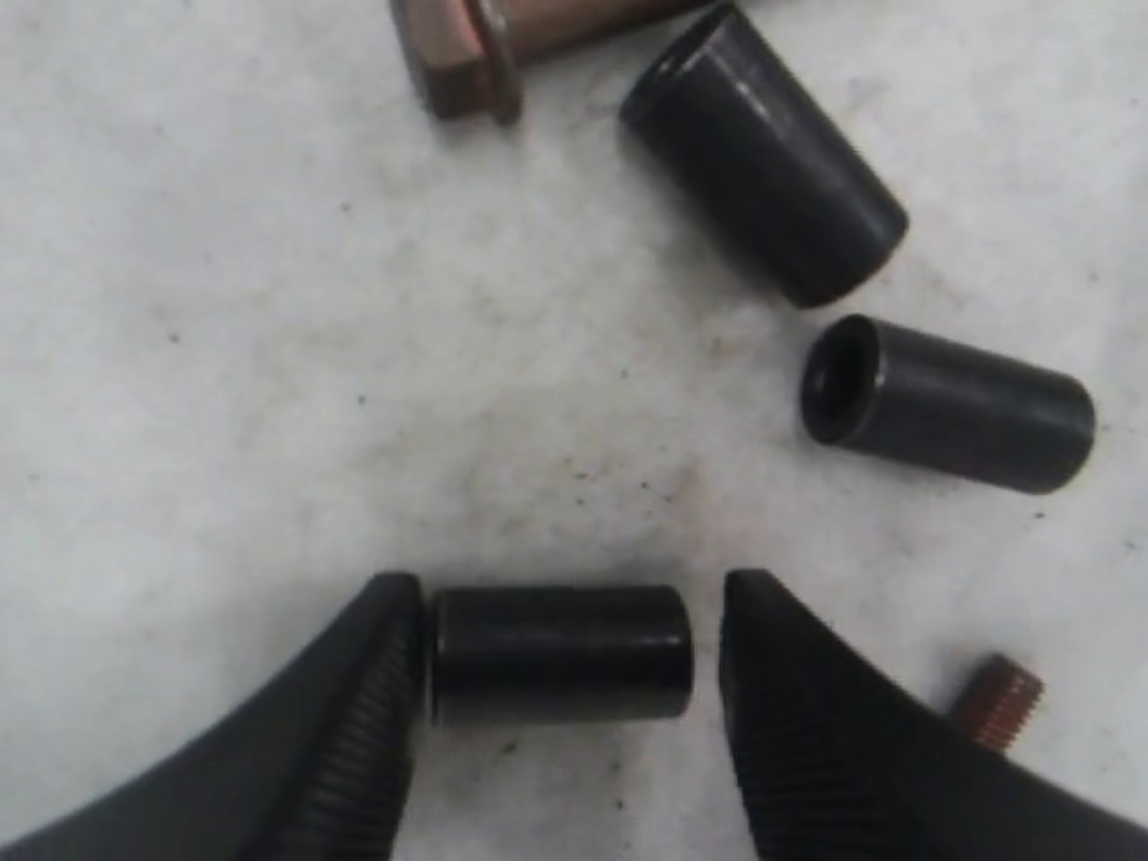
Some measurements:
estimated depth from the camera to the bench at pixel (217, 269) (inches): 4
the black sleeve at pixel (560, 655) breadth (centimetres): 2
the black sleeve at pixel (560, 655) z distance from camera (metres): 0.12
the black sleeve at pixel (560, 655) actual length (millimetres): 35
